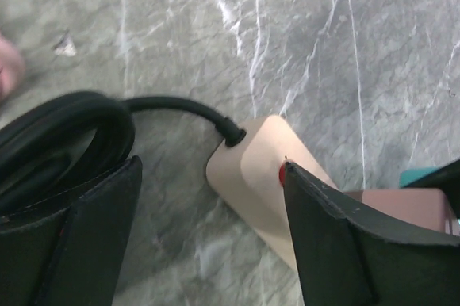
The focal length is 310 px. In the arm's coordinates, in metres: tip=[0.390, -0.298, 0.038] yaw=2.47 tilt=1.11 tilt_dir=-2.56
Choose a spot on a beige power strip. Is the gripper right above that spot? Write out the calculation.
Beige power strip: pixel (243, 171)
Going straight down, the gripper lands at: (190, 167)
Error right in the picture ≈ 0.012 m
Error up in the picture ≈ -0.002 m
Picture right, in the arm's axes = (cos(yaw), sin(yaw)) = (cos(2.47), sin(2.47)) = (-0.783, 0.622)
Picture up, in the arm's axes = (-sin(yaw), cos(yaw)) = (-0.622, -0.783)
Move = error right · picture right + error up · picture up = 0.012 · (-0.783, 0.622) + (-0.002) · (-0.622, -0.783) = (-0.008, 0.009) m
New position = tip + move = (0.390, -0.298) + (-0.008, 0.009) = (0.382, -0.289) m
Distance to move = √((-0.008)² + 0.009²) = 0.012 m
Lined up (within 0.02 m)? 0.012 < 0.02, so yes
